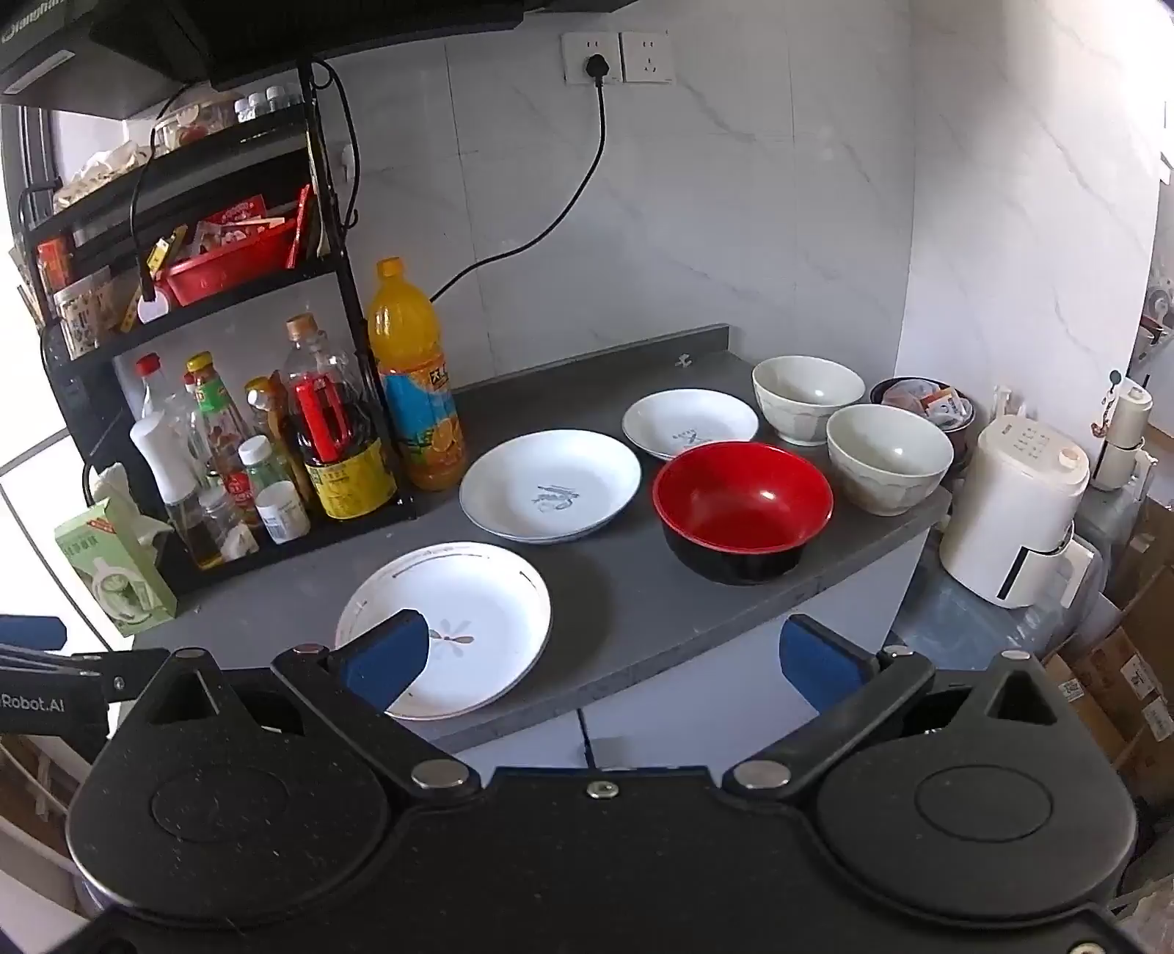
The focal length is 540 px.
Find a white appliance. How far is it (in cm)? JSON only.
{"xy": [1015, 506], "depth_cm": 61.4}
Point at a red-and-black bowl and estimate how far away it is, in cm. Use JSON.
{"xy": [744, 499], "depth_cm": 55.0}
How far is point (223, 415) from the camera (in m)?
0.519
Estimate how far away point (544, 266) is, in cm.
73.5
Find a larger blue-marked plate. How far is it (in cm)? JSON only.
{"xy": [549, 484], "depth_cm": 63.3}
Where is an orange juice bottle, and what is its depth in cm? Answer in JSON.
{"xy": [414, 376], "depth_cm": 56.6}
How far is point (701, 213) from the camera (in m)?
0.792
